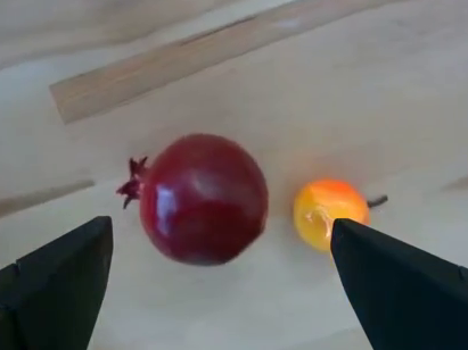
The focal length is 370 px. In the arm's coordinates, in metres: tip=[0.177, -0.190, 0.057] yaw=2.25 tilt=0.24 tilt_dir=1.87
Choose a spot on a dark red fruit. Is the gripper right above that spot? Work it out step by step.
Dark red fruit: at (203, 198)
Spot straight below the gripper: (211, 216)
Gap right in the image: about -0.002 m
Gap up in the image: about 0.005 m
Image right, in the arm's axes = (cos(yaw), sin(yaw)) = (cos(2.25), sin(2.25)) = (-0.628, 0.778)
Image up, in the arm's axes = (-sin(yaw), cos(yaw)) = (-0.778, -0.628)
Move = gap right * image right + gap up * image up = -0.002 * (-0.628, 0.778) + 0.005 * (-0.778, -0.628) = (-0.003, -0.005) m
Target = tip + move = (0.177, -0.190) + (-0.003, -0.005) = (0.174, -0.195) m
Length of the move = sqrt((-0.003)^2 + (-0.005)^2) = 0.006 m
Lined up (within 0.02 m)? 0.006 < 0.02, so yes
